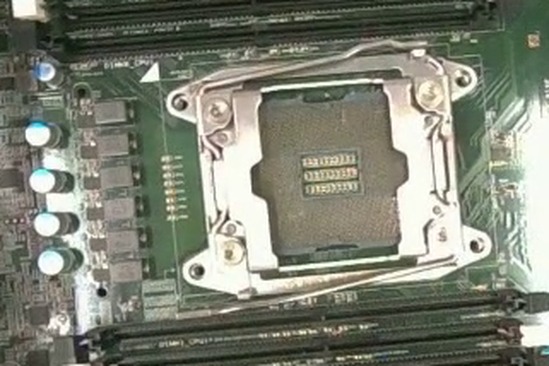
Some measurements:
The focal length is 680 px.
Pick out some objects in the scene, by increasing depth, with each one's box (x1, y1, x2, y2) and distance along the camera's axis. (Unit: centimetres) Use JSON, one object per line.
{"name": "cylindrical capacitor", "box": [32, 58, 65, 87], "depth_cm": 21.4}
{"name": "cylindrical capacitor", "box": [24, 121, 63, 149], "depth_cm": 21.4}
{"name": "cylindrical capacitor", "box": [29, 168, 74, 195], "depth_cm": 21.5}
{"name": "cylindrical capacitor", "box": [32, 212, 79, 238], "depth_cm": 21.6}
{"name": "cylindrical capacitor", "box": [38, 248, 80, 277], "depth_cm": 21.6}

